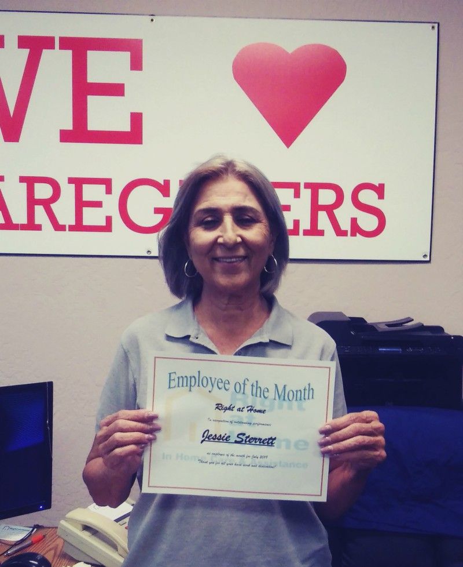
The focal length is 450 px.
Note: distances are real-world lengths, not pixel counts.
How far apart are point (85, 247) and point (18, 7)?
0.86 metres

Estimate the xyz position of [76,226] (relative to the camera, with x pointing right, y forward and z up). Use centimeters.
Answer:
(-56, 161, 21)

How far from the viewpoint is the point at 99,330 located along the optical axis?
1.66 m

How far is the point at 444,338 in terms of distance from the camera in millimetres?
1367

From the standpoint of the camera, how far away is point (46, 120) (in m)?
1.59

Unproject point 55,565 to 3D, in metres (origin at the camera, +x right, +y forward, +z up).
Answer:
(-0.49, 1.26, -0.79)

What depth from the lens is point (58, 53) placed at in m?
1.57

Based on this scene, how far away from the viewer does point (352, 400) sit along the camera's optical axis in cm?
137

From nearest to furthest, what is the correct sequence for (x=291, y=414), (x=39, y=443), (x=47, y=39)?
1. (x=291, y=414)
2. (x=39, y=443)
3. (x=47, y=39)

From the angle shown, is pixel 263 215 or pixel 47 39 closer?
pixel 263 215

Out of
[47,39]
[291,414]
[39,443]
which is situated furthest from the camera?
[47,39]

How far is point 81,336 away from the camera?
1.65 m

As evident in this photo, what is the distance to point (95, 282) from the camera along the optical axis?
5.38ft

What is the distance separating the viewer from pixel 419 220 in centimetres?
164

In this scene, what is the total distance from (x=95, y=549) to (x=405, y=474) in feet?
2.80

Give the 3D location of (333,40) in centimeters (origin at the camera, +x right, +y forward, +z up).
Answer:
(36, 159, 86)

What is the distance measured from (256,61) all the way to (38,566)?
168cm

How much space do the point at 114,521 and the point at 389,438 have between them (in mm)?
807

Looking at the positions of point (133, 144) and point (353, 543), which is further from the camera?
point (133, 144)

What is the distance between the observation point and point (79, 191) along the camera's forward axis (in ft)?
5.25

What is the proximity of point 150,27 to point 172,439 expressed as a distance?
4.62 ft

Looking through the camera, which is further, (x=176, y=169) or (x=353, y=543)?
(x=176, y=169)

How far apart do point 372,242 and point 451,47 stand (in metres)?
0.74
